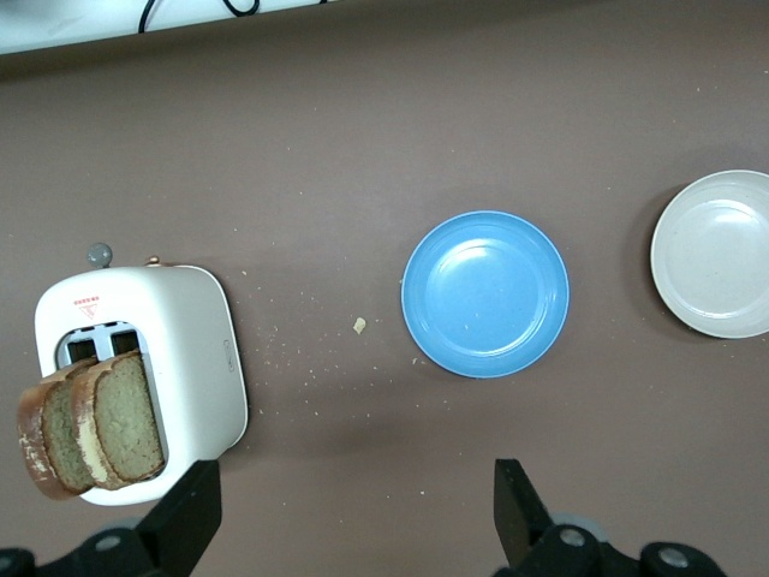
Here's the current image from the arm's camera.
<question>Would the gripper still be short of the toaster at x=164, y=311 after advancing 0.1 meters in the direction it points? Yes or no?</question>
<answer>Yes.</answer>
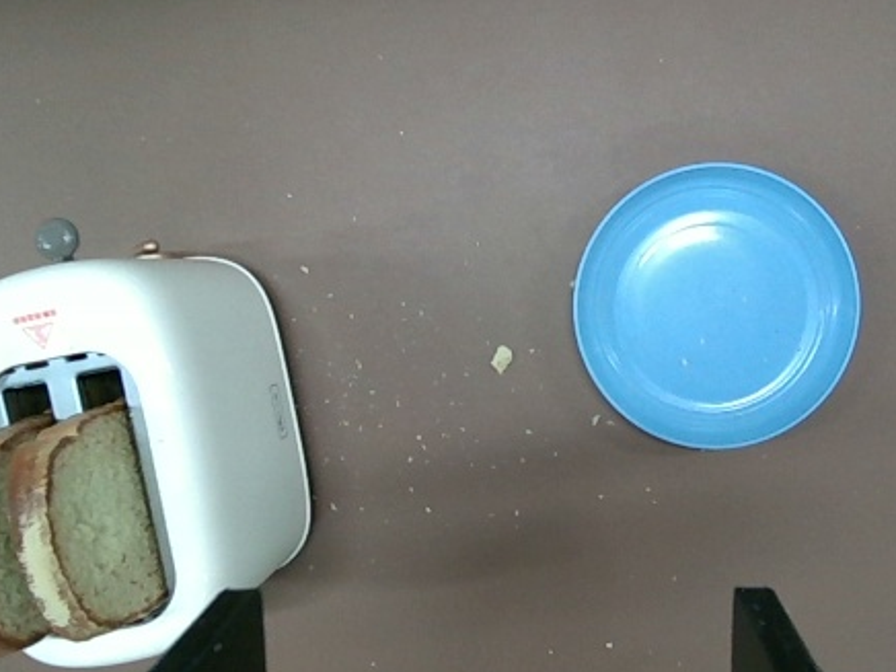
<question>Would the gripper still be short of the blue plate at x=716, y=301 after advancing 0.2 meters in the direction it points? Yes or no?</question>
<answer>Yes.</answer>
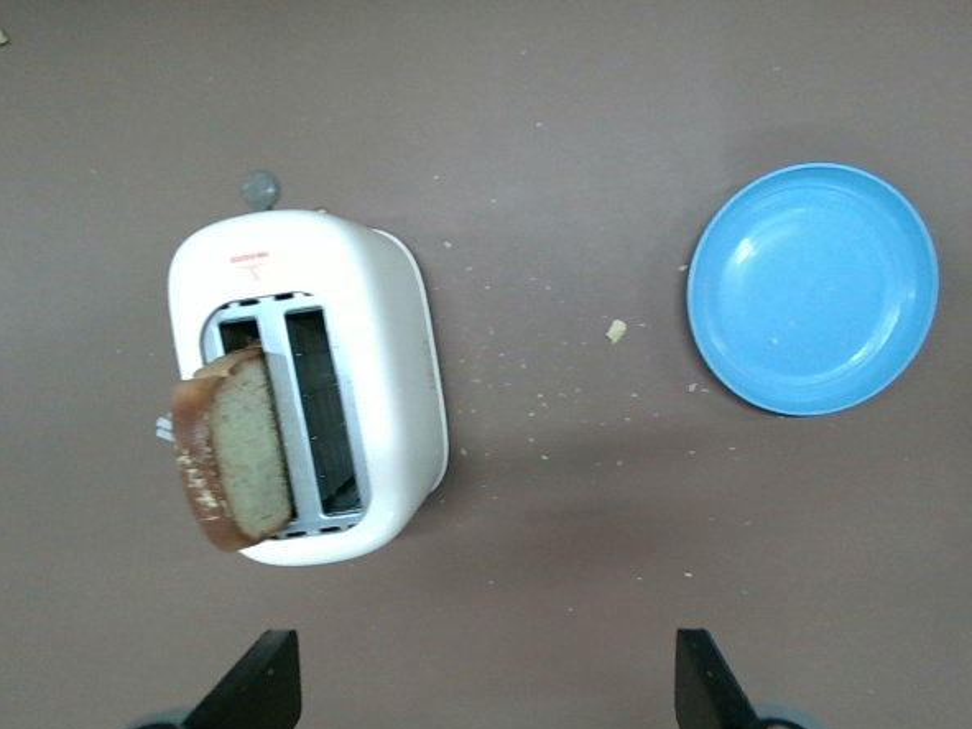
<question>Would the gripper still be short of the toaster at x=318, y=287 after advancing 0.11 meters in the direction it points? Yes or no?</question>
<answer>Yes.</answer>
